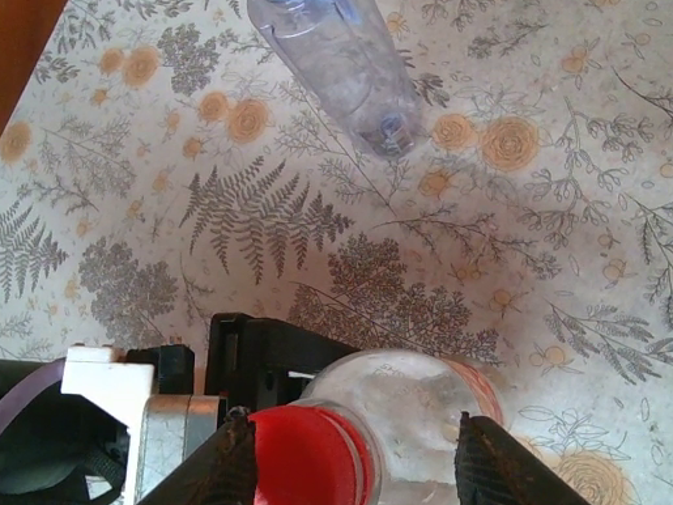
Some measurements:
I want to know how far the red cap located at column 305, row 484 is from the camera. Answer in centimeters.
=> 9.9 cm
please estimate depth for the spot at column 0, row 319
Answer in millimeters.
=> 503 mm
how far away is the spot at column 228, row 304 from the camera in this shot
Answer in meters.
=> 0.404 m
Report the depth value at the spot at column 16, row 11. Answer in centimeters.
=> 59.1 cm
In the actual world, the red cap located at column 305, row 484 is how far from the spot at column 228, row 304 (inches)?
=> 12.4 in
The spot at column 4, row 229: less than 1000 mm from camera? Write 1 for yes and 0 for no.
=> 1
